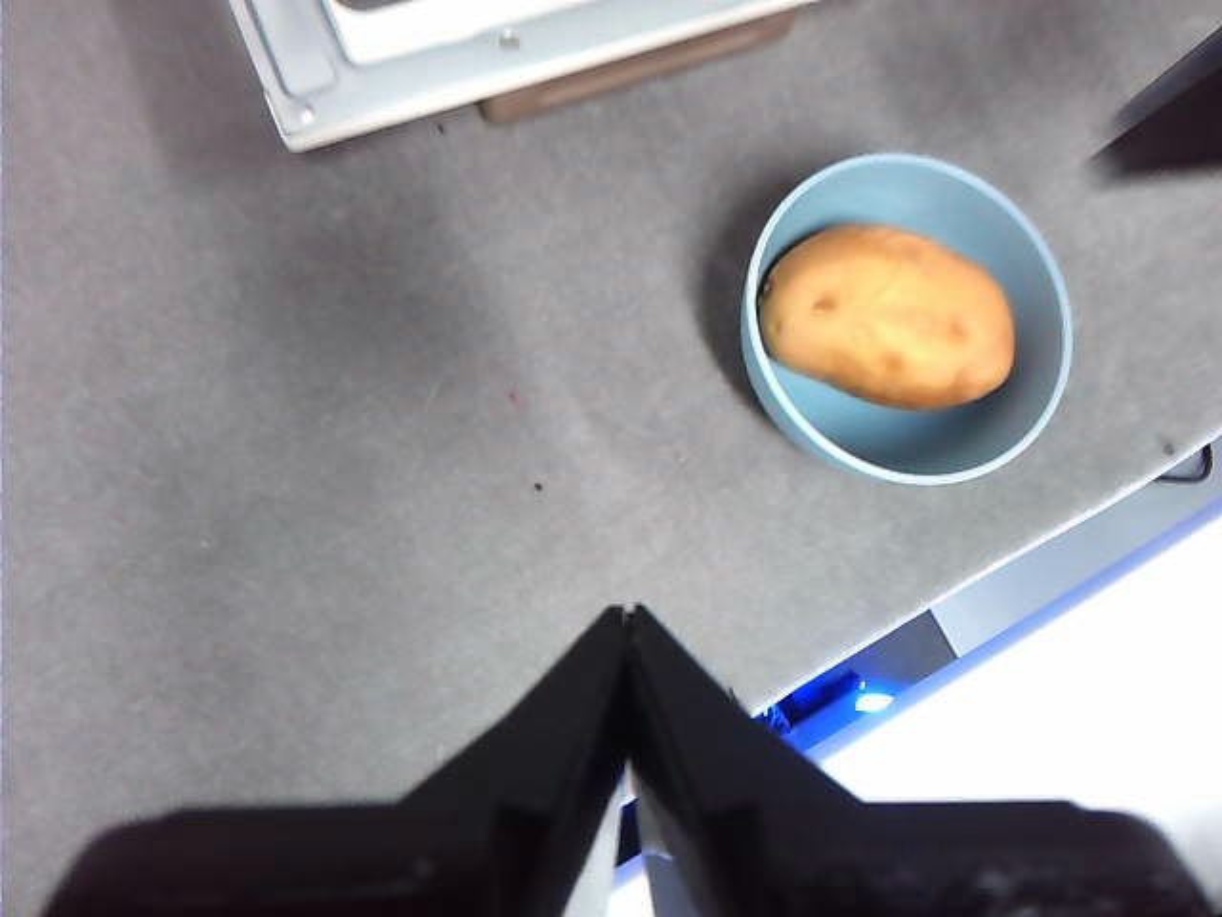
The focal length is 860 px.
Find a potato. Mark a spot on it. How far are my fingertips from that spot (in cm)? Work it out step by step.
Where the fingertips would meet: pixel (632, 668), depth: about 12.3 cm
Potato: pixel (871, 310), depth: about 30.2 cm
Ahead = object depth - fingertip depth = 30.2 - 12.3 = 17.9 cm
Right of the fingertips: about 8.5 cm
Down from the fingertips: about -8.2 cm
Straight-line distance = sqrt(ahead^2 + right^2 + down^2) = sqrt(17.9^2 + 8.5^2 + (-8.2)^2) = 21.4 cm
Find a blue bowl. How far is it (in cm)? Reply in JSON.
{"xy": [927, 195], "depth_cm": 32.4}
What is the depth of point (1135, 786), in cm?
34.9
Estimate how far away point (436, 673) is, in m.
0.308
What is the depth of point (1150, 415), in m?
0.375
